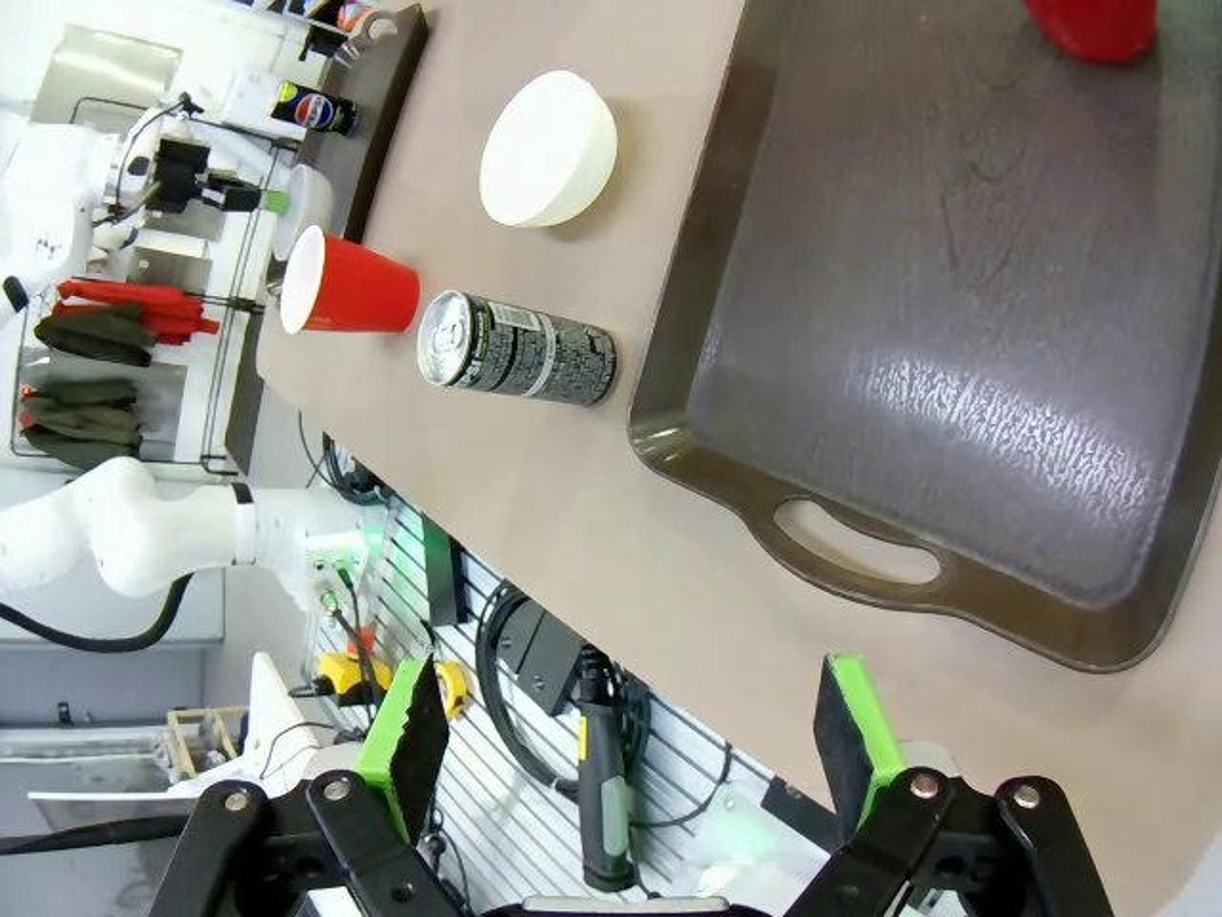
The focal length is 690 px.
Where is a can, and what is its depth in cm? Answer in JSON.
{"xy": [482, 344], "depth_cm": 35.1}
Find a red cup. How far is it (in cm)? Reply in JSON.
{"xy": [340, 287], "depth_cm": 54.5}
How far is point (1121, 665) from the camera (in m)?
0.200
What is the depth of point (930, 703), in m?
0.279
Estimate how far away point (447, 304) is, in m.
0.356
